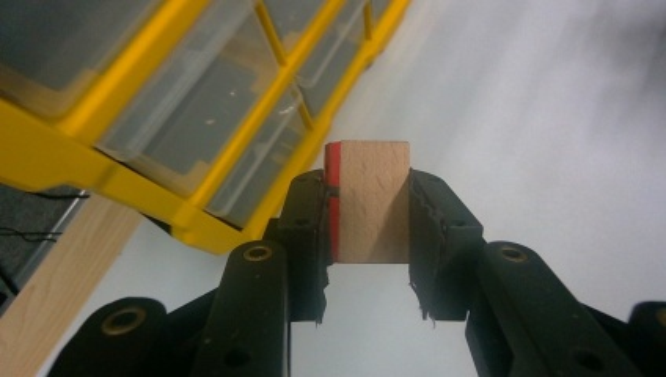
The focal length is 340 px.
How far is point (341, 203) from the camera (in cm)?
8.7
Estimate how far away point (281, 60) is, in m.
0.240
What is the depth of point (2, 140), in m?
0.118
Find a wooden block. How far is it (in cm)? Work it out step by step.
Position in the image: (371, 201)
Endpoints: (367, 142), (367, 263)
Size in the image = 263 − 142 = 121 px
Physical size ≈ 3.1 cm
Distance from the camera = focal length × physical size ÷ size in the image = 340 × 3.1 ÷ 121 = 8.7 cm
